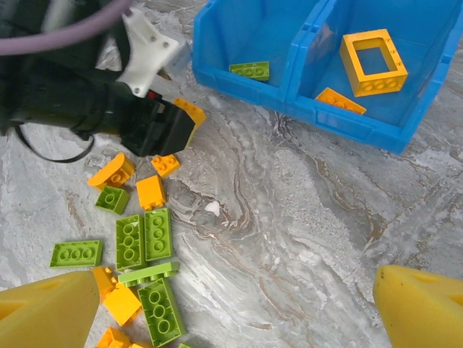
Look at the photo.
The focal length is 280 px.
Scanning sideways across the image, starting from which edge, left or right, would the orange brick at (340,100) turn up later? left
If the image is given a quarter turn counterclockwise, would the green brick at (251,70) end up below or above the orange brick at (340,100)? below
